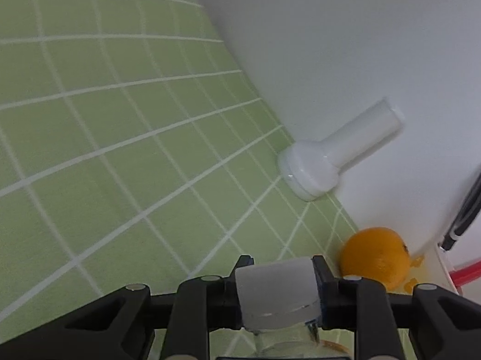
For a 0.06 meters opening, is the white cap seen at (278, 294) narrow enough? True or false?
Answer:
True.
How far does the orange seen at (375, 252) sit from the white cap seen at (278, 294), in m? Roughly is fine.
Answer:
0.19
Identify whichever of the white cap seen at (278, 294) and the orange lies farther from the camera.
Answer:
orange
